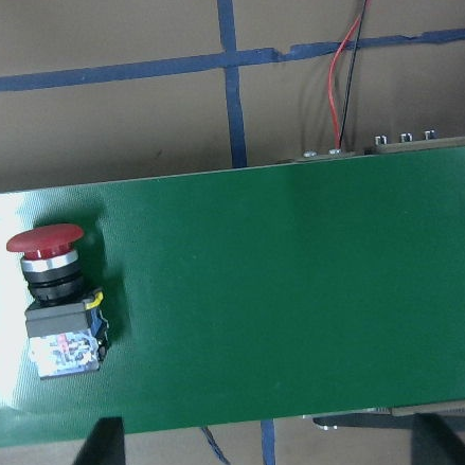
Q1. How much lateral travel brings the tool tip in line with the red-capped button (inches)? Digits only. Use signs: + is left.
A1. 4.3

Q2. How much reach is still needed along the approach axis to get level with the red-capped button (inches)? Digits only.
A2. 4.1

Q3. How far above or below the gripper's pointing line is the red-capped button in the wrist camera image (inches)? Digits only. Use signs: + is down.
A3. -2.0

